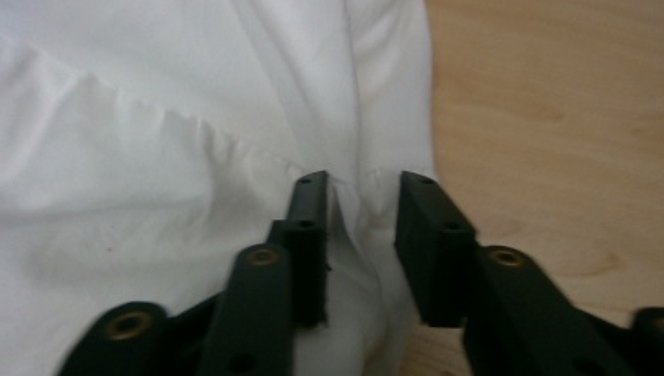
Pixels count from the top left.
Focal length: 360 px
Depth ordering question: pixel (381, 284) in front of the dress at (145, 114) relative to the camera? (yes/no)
Yes

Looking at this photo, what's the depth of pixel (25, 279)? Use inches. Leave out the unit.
4

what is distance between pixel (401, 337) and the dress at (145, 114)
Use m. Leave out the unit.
0.12

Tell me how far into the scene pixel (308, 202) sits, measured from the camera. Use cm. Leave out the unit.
8

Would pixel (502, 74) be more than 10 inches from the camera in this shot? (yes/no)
No

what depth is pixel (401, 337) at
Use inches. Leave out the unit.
3

